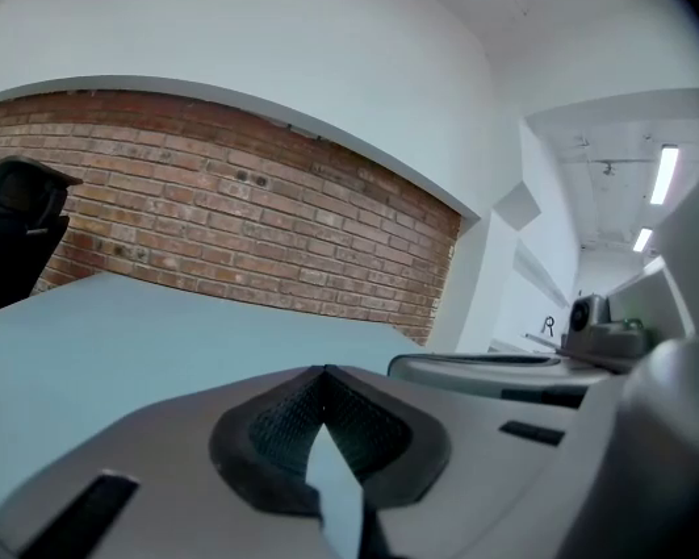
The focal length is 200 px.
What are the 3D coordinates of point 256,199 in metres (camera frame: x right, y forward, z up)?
(-0.310, 0.592, 0.274)

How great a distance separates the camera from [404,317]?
0.992 metres

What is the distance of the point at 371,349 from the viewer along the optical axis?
61.0 cm

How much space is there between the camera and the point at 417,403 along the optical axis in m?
0.069

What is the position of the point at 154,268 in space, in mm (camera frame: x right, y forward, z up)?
(-645, 472, 29)

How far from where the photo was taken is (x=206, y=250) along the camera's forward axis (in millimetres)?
549

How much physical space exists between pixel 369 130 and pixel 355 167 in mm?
163

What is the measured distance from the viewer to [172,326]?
0.338m

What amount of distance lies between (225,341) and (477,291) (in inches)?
43.54

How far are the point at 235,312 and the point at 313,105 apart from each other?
2.290 feet

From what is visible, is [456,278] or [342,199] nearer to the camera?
[342,199]

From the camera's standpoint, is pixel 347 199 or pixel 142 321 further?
pixel 347 199

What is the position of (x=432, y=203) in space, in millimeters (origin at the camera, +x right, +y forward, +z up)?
(431, 946, 383)

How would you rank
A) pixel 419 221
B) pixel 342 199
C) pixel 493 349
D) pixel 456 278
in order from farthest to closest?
pixel 493 349 > pixel 456 278 > pixel 419 221 > pixel 342 199

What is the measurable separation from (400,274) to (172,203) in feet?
3.133

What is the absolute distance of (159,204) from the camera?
444 mm

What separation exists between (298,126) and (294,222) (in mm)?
343

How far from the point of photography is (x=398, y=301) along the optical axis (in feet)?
3.129

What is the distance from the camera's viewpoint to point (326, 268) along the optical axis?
0.755 m

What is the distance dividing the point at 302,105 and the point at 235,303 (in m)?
0.686

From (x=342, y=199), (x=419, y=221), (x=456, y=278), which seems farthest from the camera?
(x=456, y=278)

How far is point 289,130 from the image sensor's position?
0.586 meters

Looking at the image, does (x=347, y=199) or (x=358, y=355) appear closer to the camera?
(x=358, y=355)
